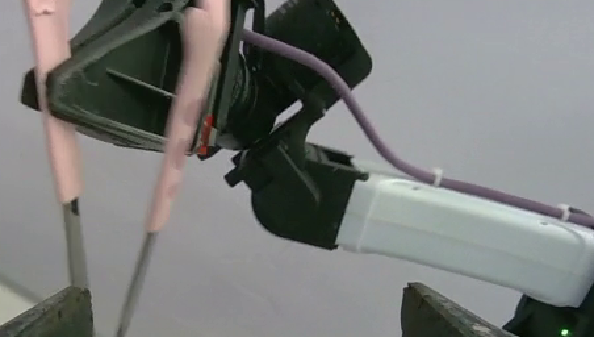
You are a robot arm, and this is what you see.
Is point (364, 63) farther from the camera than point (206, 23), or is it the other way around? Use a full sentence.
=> Comparing point (364, 63) with point (206, 23), the object at greater depth is point (364, 63).
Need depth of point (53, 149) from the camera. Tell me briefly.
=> Point (53, 149) lies at roughly 21.5 centimeters from the camera.
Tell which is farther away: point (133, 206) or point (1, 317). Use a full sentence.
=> In terms of distance to the camera, between point (133, 206) and point (1, 317) the larger belongs to point (133, 206).
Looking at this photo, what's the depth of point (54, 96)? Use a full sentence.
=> The distance between the camera and point (54, 96) comes out to 21.4 centimeters.
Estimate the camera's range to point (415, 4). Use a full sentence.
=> Seen from the camera, point (415, 4) lies at a depth of 68.4 centimeters.
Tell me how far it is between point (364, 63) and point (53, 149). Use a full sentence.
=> A string stretched from point (364, 63) to point (53, 149) would measure 21.8 centimeters.
